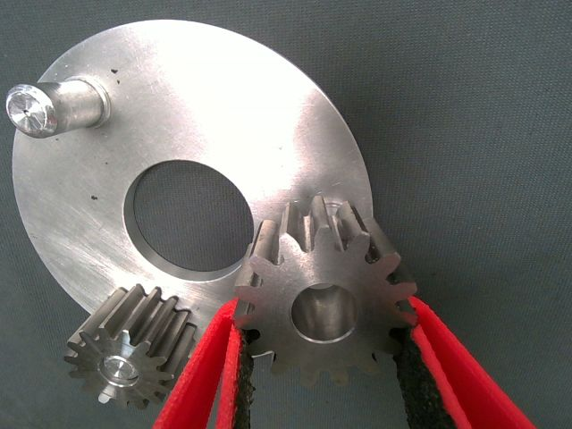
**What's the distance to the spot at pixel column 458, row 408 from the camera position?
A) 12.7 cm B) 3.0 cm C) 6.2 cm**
C

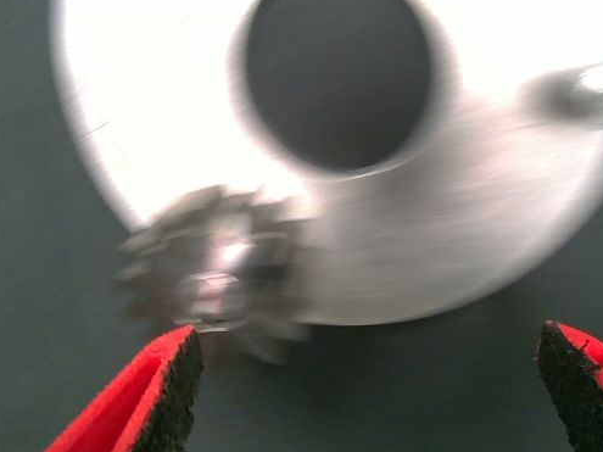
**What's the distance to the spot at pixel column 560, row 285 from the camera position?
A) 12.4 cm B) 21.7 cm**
A

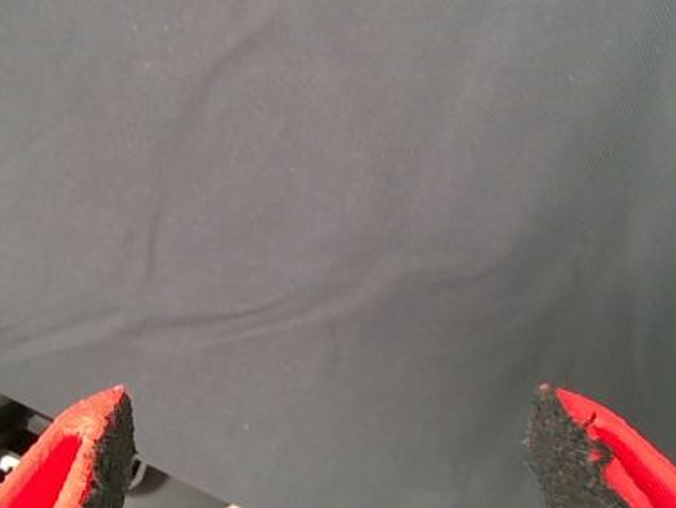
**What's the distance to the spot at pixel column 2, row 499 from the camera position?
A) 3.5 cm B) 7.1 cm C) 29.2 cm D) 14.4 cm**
B

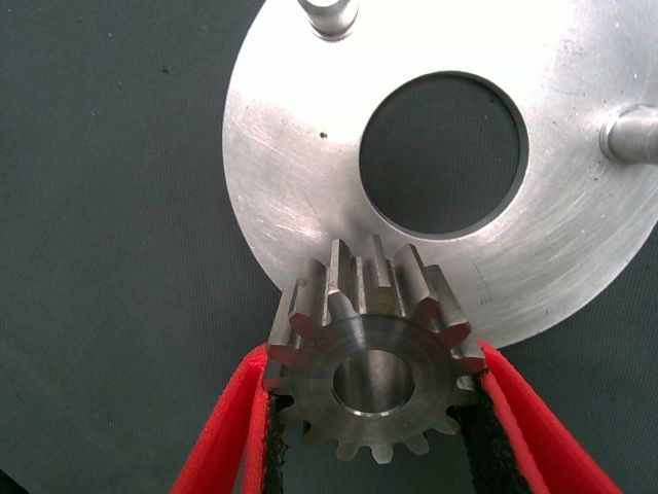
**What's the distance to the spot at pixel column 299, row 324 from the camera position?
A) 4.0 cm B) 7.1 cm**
B

